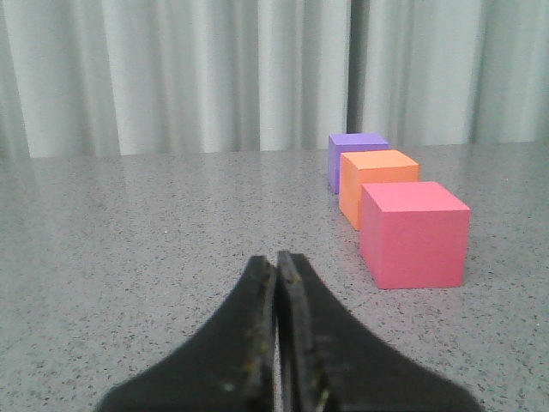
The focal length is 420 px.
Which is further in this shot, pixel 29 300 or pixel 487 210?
pixel 487 210

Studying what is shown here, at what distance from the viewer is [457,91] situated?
2.296 ft

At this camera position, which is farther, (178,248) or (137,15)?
(137,15)

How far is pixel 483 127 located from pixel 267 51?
41.0cm

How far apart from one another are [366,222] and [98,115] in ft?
1.802

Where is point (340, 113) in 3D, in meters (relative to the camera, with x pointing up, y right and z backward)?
(0.122, 0.108, -0.701)

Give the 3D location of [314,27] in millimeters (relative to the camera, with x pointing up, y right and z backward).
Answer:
(253, 62, -672)

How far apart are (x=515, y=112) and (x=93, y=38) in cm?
71.3

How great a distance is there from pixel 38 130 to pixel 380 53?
56.0cm

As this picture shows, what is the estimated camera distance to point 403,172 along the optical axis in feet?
1.260

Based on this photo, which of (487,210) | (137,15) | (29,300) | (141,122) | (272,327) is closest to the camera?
(272,327)

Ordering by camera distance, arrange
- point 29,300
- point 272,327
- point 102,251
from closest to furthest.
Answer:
point 272,327, point 29,300, point 102,251

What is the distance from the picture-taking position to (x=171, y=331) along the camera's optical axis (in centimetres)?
26.4

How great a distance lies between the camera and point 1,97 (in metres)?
0.680

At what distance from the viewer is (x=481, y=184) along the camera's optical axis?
513 millimetres

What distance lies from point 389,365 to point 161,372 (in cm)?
3.5

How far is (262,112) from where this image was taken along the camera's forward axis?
701 millimetres

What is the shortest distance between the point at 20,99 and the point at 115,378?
586 mm

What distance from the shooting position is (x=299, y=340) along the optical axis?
0.272 feet

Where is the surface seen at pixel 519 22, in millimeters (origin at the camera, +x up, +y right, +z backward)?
(265, 394, -684)

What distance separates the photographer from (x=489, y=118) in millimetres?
750

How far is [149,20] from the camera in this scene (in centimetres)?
66.5

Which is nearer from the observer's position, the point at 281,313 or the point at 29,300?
the point at 281,313
